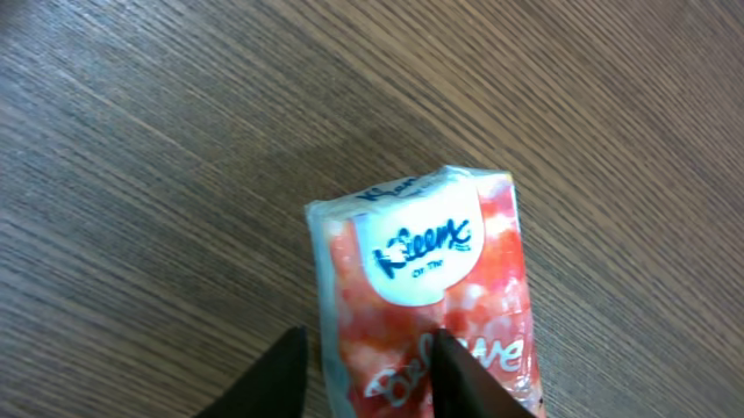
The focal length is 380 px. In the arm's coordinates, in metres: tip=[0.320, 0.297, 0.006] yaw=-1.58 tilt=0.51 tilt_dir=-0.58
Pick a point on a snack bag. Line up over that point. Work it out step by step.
Snack bag: at (416, 244)
Where the gripper would land: (367, 346)
Offset right in the image ≈ 0.006 m
Offset up in the image ≈ 0.027 m
Image right, in the arm's axes = (cos(yaw), sin(yaw)) = (cos(-1.58), sin(-1.58)) = (-0.009, -1.000)
Image up, in the arm's axes = (-sin(yaw), cos(yaw)) = (1.000, -0.009)
Move = offset right × image right + offset up × image up = 0.006 × (-0.009, -1.000) + 0.027 × (1.000, -0.009) = (0.027, -0.006) m
Goal = tip + move = (0.320, 0.297) + (0.027, -0.006) = (0.347, 0.291) m
Length of the move = √(0.027² + (-0.006)²) = 0.028 m
Already lined up (within 0.02 m)? 0.028 ≥ 0.02, so no
